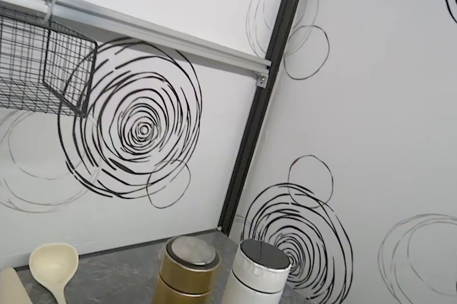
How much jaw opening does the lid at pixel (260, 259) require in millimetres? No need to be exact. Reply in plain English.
From the image, the width of the lid at pixel (260, 259) is estimated at 60 millimeters.
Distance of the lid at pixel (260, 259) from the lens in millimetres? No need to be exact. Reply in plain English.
The distance from the camera to the lid at pixel (260, 259) is 385 millimeters.
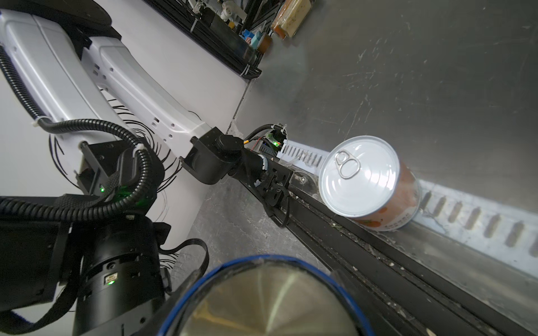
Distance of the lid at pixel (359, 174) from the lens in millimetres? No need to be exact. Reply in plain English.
The distance from the camera to the lid at pixel (359, 174) is 178 millimeters.
